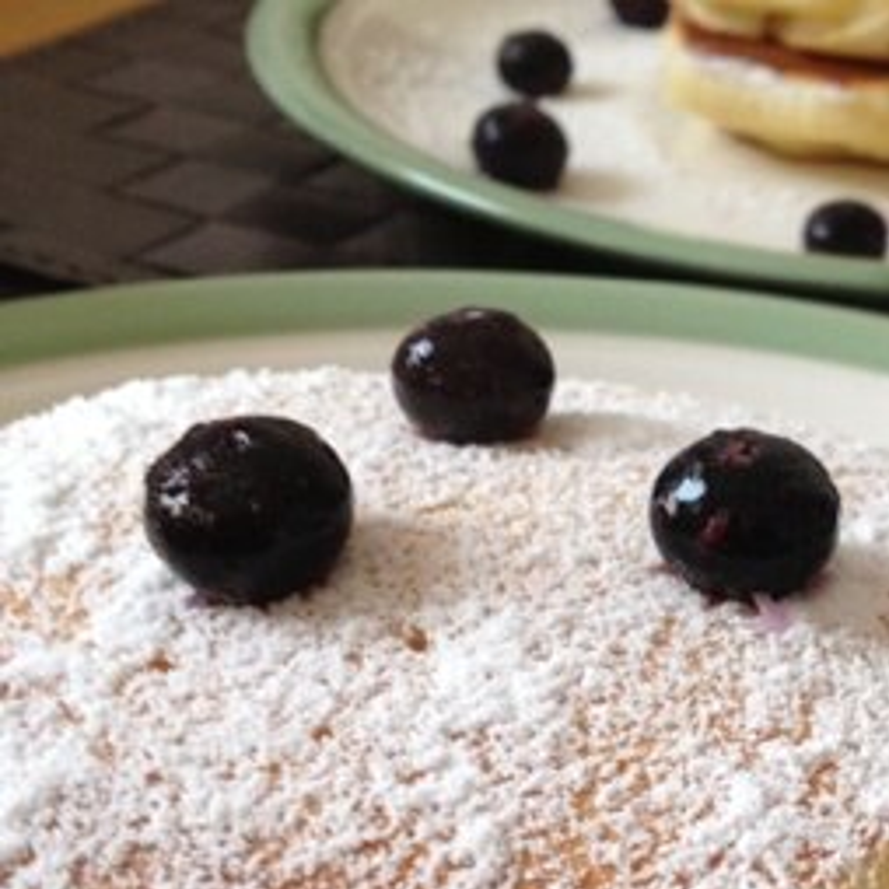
please estimate depth for the blueberry located at 250,509
Answer in meters.
about 0.27 meters
